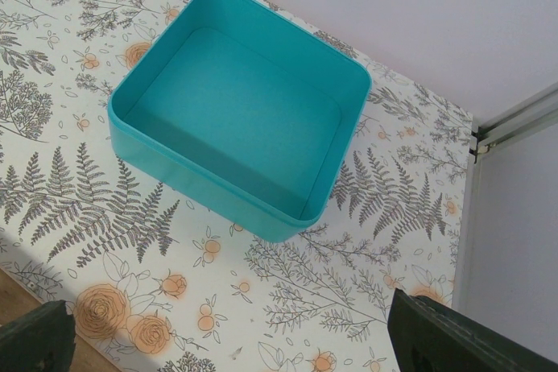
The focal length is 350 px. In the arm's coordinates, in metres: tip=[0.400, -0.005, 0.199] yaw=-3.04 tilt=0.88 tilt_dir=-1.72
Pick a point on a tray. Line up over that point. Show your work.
Tray: pixel (238, 100)
Where the gripper would land: (170, 334)
Gap right in the picture ~ 0.051 m
Gap up in the picture ~ 0.220 m
Picture right, in the arm's axes = (cos(yaw), sin(yaw)) = (cos(-3.04), sin(-3.04)) = (-0.995, -0.101)
Picture up, in the arm's axes = (-sin(yaw), cos(yaw)) = (0.101, -0.995)
Move = gap right * picture right + gap up * picture up = 0.051 * (-0.995, -0.101) + 0.220 * (0.101, -0.995) = (-0.029, -0.224) m
New position = tip + move = (0.400, -0.005) + (-0.029, -0.224) = (0.371, -0.229) m
Distance to move = sqrt((-0.029)**2 + (-0.224)**2) = 0.226 m
Lined up before the move (within 0.02 m)? 0.226 >= 0.02, so no
